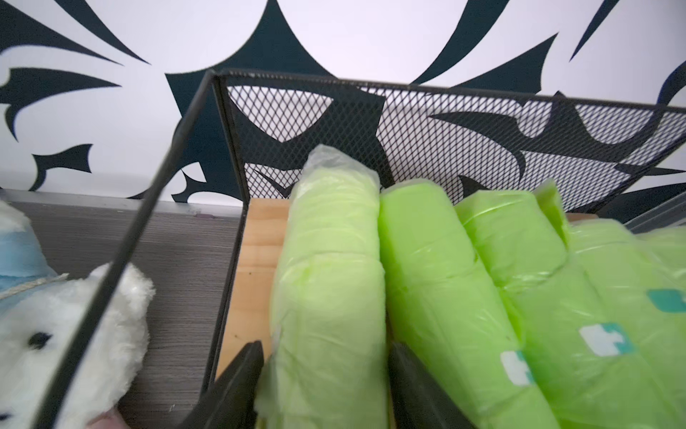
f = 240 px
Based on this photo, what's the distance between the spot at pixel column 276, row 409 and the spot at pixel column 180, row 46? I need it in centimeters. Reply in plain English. About 28.1 centimetres.
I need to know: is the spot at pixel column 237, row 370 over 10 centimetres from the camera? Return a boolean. False
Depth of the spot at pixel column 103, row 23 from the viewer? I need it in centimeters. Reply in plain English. I'd estimate 21.0 centimetres.
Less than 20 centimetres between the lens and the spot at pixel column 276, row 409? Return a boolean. True
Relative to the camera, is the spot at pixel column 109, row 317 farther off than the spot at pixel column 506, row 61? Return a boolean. False
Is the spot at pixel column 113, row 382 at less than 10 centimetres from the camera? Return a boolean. False
